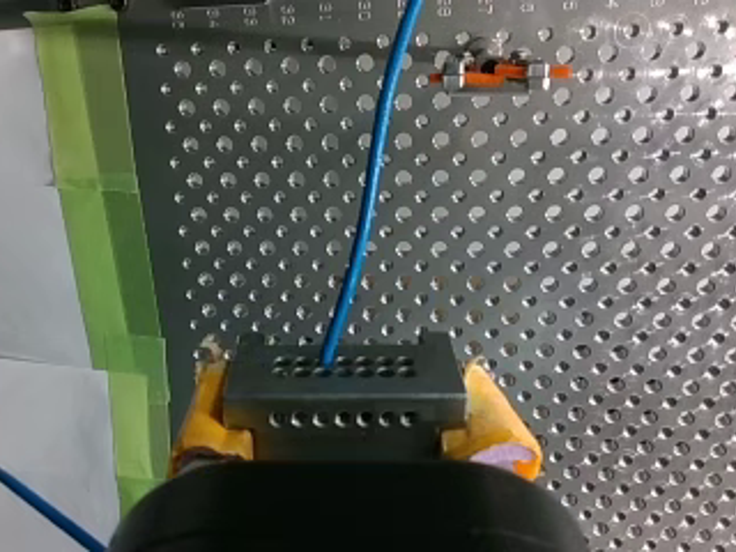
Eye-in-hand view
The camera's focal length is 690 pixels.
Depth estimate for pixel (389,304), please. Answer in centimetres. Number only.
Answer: 40.6
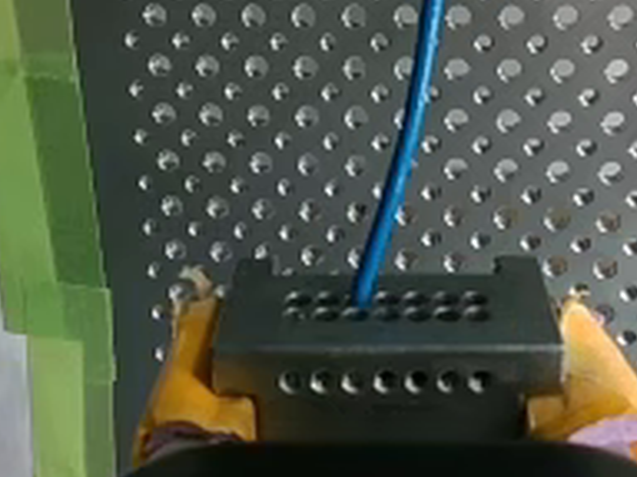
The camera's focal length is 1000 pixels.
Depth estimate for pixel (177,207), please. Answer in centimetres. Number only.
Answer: 42.7
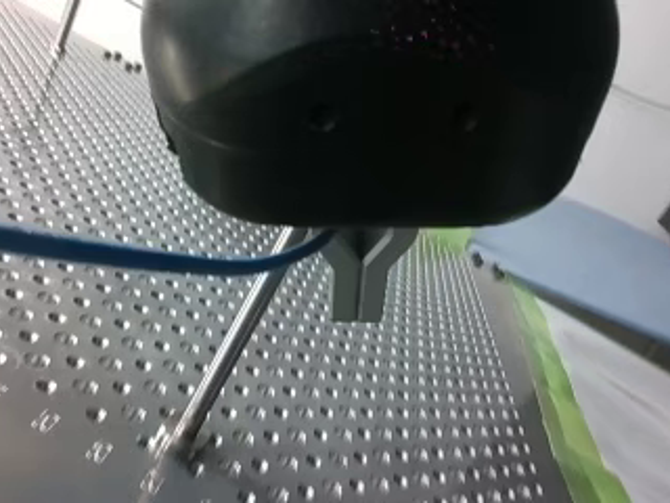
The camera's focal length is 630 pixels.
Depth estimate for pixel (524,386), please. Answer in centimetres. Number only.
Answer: 47.2
